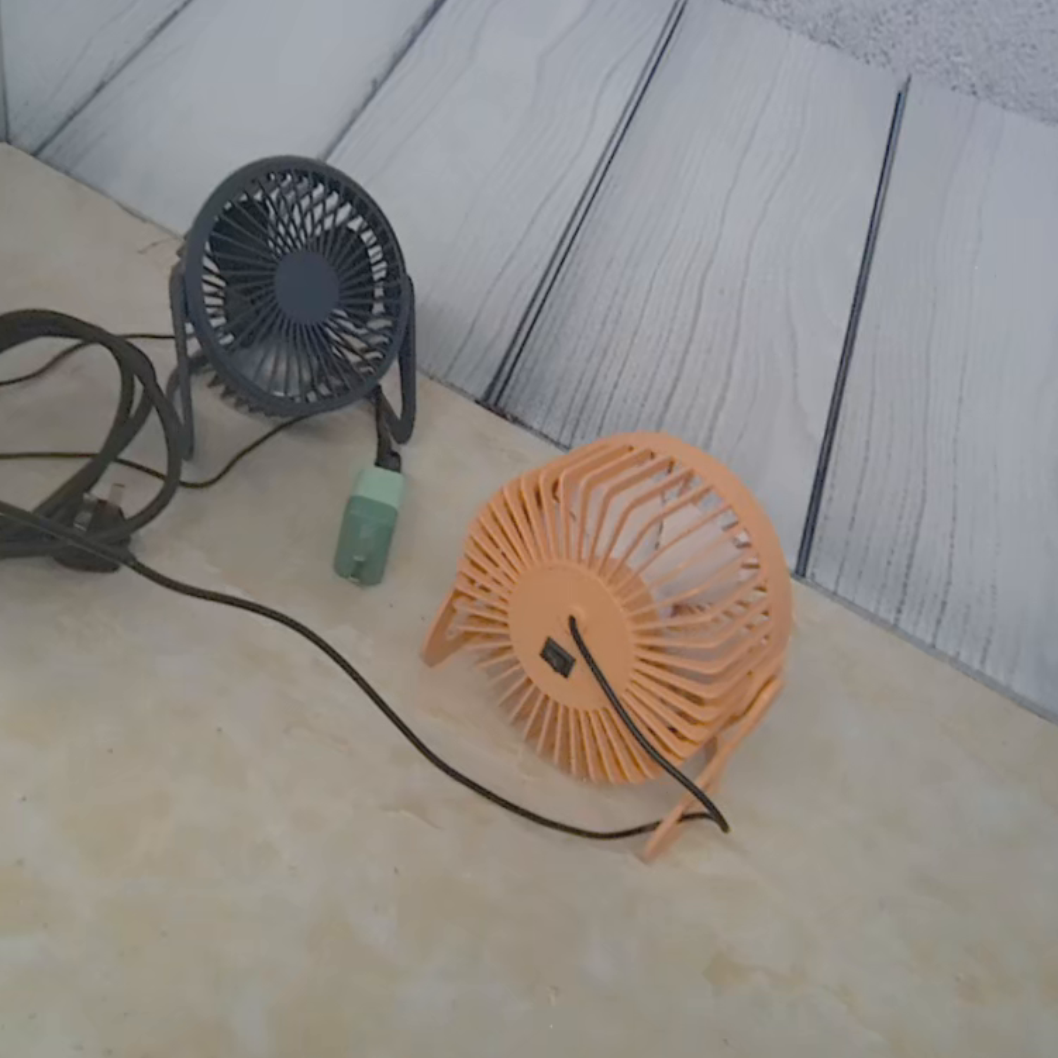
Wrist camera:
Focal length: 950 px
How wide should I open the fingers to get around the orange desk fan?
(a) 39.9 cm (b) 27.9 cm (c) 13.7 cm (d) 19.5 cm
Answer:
c
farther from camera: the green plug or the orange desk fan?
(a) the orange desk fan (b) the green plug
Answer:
b
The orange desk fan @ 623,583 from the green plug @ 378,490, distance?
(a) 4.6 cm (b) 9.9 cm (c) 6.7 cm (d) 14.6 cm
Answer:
d
